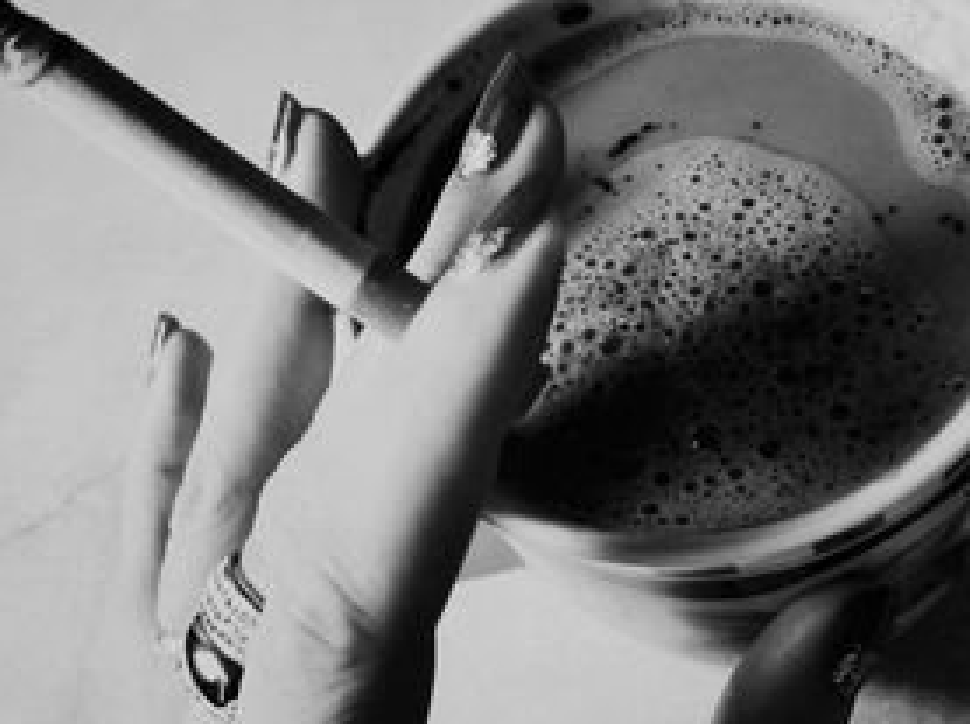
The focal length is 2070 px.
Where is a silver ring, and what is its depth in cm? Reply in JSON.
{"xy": [222, 638], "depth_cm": 27.8}
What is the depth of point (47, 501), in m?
0.353
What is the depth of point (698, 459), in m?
0.254
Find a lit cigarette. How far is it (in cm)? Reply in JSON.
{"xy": [166, 145], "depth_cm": 22.7}
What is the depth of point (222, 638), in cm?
27.8
